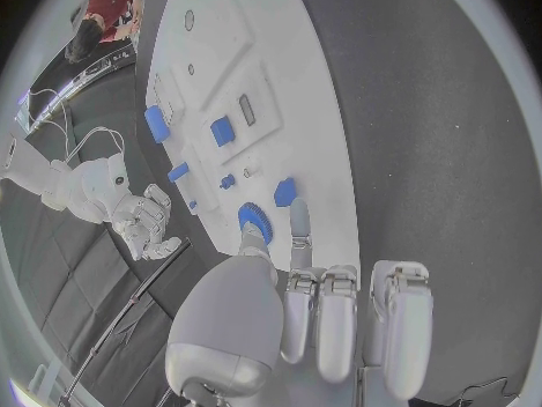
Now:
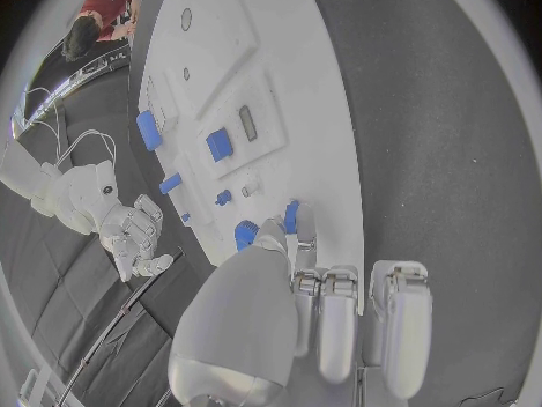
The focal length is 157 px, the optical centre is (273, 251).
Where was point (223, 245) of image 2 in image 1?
[228, 230]
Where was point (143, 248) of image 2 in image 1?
[153, 232]
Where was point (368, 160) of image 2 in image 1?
[355, 135]
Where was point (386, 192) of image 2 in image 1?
[374, 164]
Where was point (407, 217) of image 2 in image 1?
[396, 188]
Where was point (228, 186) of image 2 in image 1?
[231, 170]
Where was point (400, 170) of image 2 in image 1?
[386, 142]
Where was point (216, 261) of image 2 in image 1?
[222, 248]
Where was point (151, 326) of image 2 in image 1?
[160, 316]
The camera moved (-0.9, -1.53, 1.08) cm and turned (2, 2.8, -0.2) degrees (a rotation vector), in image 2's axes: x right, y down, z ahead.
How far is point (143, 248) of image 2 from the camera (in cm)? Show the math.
In image 1: (153, 232)
Lens distortion: too large to triangulate
Depth ≈ 20.3 cm
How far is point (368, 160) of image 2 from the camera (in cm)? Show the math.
In image 1: (355, 135)
Lens distortion: too large to triangulate
Depth ≈ 9.1 cm
